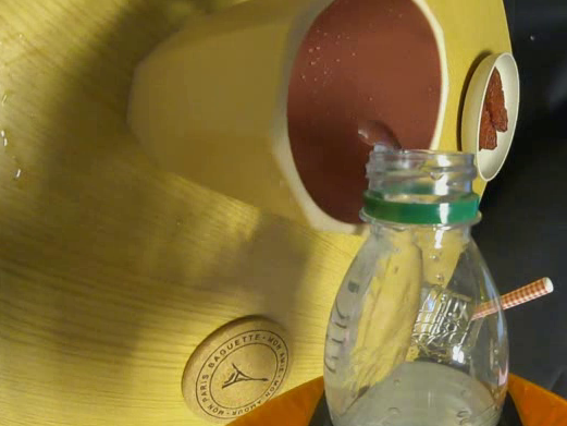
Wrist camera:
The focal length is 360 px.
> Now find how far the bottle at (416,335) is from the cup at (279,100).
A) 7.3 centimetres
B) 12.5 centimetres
A
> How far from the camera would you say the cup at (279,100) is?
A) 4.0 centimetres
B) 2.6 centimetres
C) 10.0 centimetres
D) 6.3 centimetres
D
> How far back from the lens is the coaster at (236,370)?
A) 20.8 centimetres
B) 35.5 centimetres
A
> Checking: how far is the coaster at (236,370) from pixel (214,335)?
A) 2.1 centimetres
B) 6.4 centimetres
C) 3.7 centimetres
C
